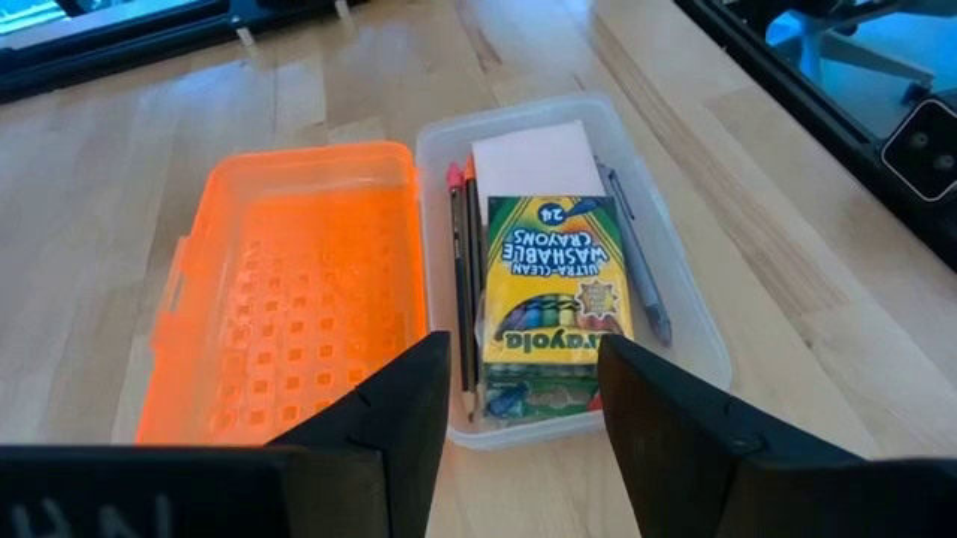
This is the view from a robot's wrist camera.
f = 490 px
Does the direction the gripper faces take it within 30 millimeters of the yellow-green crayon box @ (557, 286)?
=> no
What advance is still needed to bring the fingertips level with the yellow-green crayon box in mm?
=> 128 millimeters
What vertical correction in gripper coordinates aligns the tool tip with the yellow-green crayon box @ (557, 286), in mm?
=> down 33 millimeters
